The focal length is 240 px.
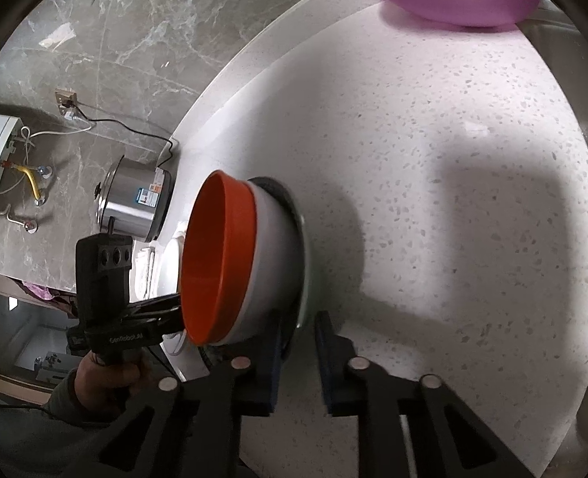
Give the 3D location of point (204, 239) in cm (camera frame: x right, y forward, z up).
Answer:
(-6.9, 17.7, 0.0)

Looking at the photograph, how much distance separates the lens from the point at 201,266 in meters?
0.176

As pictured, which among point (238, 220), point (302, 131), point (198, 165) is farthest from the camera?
point (198, 165)

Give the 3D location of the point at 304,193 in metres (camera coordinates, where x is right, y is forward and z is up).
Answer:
(0.009, 0.194, 0.037)

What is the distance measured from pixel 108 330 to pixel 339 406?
152 mm

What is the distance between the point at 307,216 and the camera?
7.31 inches

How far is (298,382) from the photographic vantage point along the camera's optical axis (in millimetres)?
150

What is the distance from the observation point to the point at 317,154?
0.194 m

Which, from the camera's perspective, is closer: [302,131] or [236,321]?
[236,321]

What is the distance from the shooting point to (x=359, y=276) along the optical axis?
0.457 ft

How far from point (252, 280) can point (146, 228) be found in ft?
2.063

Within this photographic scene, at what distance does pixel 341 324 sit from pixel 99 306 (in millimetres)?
170

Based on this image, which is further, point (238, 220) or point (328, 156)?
point (328, 156)

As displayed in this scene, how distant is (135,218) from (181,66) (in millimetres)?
412

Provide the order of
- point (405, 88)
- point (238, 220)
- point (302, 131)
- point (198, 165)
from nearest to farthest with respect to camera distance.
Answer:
1. point (238, 220)
2. point (405, 88)
3. point (302, 131)
4. point (198, 165)

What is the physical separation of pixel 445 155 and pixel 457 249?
5.5cm

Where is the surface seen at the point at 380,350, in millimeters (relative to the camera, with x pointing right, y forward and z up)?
(48, 116, -61)

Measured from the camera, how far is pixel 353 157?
0.538ft

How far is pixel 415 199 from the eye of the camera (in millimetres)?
123

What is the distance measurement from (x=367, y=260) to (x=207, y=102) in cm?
52.6

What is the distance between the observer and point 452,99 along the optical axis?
0.111 meters

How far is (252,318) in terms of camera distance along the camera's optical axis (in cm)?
11.4

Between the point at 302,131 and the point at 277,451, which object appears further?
the point at 302,131
